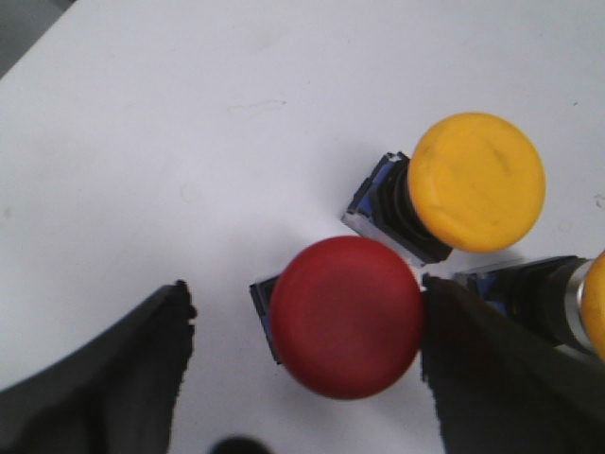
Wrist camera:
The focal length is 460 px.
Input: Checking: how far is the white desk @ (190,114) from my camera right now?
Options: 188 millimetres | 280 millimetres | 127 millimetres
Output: 188 millimetres
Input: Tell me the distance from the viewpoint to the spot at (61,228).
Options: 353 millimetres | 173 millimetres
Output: 173 millimetres
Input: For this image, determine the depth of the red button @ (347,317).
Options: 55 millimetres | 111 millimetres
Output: 111 millimetres
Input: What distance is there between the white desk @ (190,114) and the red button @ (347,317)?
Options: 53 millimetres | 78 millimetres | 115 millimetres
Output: 115 millimetres
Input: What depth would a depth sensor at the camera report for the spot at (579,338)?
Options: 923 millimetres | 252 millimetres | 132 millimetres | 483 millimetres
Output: 132 millimetres
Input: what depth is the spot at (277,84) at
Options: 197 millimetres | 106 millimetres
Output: 197 millimetres
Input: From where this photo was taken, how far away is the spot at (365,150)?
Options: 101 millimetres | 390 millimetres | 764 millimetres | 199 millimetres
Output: 199 millimetres
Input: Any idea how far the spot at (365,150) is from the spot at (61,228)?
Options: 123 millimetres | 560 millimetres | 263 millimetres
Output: 123 millimetres
